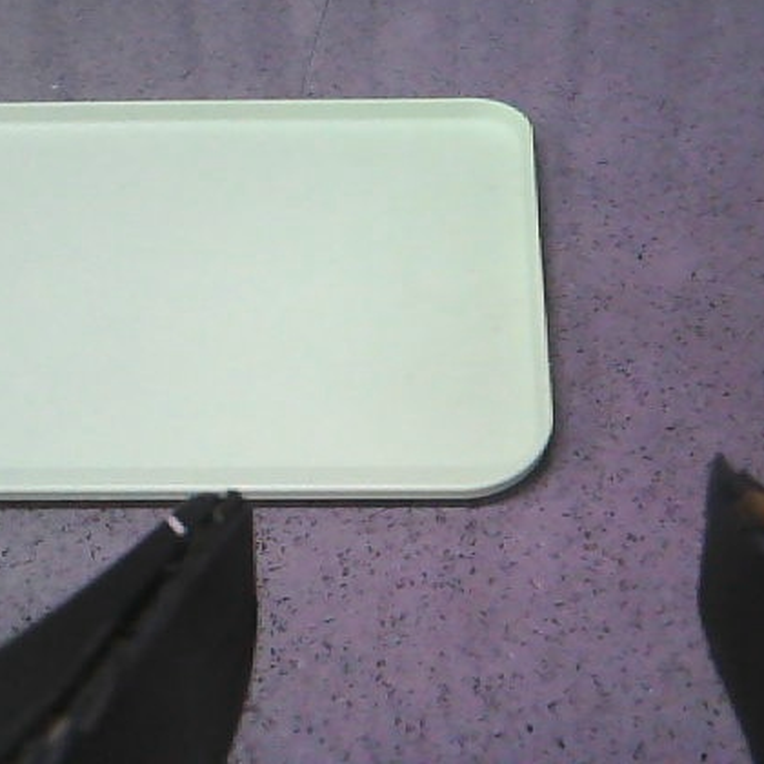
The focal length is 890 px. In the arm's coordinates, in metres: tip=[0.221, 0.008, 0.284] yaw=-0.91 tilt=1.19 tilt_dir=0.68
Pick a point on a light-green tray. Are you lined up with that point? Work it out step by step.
Light-green tray: pixel (166, 301)
Where the gripper would land if lowered straight down: below the image
Offset right in the image ≈ -0.145 m
Offset up in the image ≈ 0.234 m
Image right, in the arm's axes = (cos(yaw), sin(yaw)) = (cos(-0.91), sin(-0.91)) = (0.614, -0.790)
Image up, in the arm's axes = (-sin(yaw), cos(yaw)) = (0.790, 0.614)
Move = offset right × image right + offset up × image up = -0.145 × (0.614, -0.790) + 0.234 × (0.790, 0.614) = (0.096, 0.258) m
Goal = tip + move = (0.221, 0.008) + (0.096, 0.258) = (0.317, 0.266) m
Distance to move = √(0.096² + 0.258²) = 0.275 m
Lined up (within 0.02 m)? 0.275 ≥ 0.02, so no
